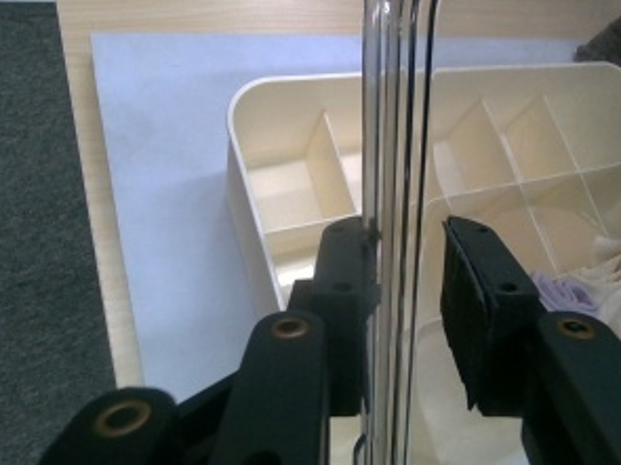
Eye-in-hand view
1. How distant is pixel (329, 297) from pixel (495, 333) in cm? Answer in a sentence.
The straight-line distance between pixel (495, 333) and pixel (329, 297) is 2.8 cm.
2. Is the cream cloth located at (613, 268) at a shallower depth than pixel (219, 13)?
yes
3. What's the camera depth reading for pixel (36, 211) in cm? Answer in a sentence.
The distance from the camera to pixel (36, 211) is 89.0 cm.
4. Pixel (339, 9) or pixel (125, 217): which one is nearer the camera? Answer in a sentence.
Looking at pixel (339, 9) and pixel (125, 217), the camera sits closer to pixel (125, 217).
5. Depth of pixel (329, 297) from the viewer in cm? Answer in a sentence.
Pixel (329, 297) sits 7.8 cm from the camera.
